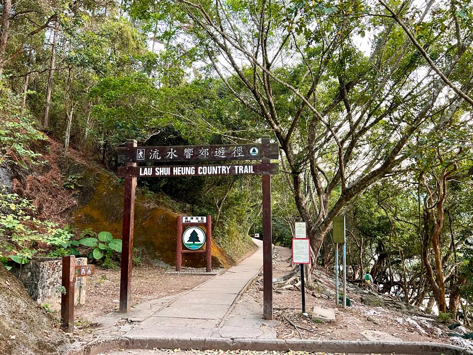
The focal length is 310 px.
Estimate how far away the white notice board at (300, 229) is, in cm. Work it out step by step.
Opposite edges: (300, 221), (300, 238)
Actual size ≈ 35.0 cm
Size in the image = 238 - 221 = 17 px
Distance from the camera = focal length · actual size / size in the image = 310 · 35.0 / 17 = 638.2 cm
